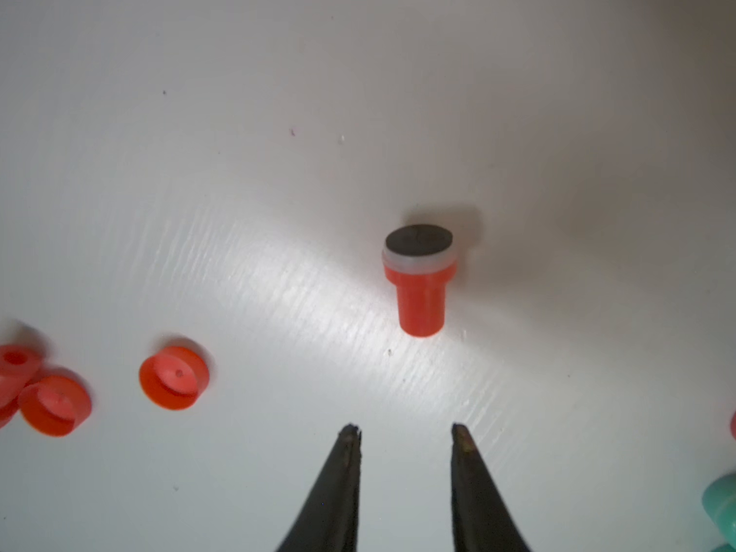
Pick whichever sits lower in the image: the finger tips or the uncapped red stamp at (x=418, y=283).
the finger tips

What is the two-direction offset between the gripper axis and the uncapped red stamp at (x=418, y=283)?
0.1 inches right; 1.3 inches up

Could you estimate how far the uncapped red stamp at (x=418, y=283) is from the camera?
about 4.3 inches

